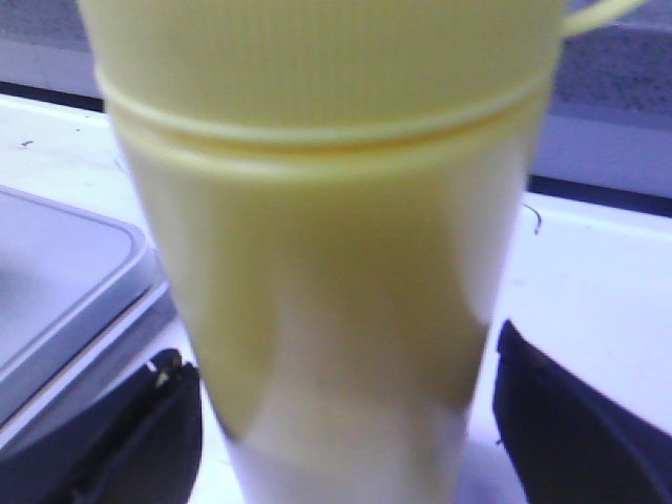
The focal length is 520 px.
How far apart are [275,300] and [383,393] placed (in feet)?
0.10

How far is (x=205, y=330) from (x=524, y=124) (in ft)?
0.20

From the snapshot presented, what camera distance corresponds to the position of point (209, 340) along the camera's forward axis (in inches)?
3.54

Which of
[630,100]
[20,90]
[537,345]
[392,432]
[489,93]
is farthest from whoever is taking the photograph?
[20,90]

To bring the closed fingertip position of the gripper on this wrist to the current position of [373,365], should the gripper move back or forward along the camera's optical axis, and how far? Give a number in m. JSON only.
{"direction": "back", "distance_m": 0.032}

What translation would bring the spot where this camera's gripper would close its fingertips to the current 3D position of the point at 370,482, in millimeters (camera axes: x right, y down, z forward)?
(5, 19, -8)

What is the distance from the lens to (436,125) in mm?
61

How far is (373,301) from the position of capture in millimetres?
74

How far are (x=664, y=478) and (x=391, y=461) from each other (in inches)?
2.08

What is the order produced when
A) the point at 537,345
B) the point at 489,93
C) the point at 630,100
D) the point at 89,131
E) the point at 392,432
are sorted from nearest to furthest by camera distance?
the point at 489,93, the point at 392,432, the point at 537,345, the point at 630,100, the point at 89,131

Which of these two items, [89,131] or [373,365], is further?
[89,131]

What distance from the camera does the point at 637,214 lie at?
279 mm

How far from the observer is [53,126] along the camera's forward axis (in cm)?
40.2

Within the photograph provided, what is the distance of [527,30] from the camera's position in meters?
0.06

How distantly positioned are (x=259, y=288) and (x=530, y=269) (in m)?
0.21

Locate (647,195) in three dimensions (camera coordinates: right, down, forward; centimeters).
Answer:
(16.8, -2.3, 27.9)

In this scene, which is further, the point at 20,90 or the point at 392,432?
the point at 20,90

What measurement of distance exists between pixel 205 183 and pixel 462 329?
5.2 centimetres

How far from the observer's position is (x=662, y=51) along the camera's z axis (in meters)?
0.23

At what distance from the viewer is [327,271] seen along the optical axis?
0.227ft

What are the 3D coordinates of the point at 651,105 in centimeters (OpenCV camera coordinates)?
(15.0, -6.3, 24.6)

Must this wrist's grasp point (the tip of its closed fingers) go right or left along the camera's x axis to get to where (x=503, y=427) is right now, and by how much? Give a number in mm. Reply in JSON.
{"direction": "right", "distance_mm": 33}

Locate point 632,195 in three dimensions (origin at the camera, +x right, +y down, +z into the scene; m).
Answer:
(0.162, -0.024, 0.282)

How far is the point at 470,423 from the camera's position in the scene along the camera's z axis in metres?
0.19

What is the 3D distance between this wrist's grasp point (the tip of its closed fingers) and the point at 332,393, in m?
0.03

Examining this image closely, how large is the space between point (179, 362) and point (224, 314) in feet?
0.10

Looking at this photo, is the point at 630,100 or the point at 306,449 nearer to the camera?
the point at 306,449
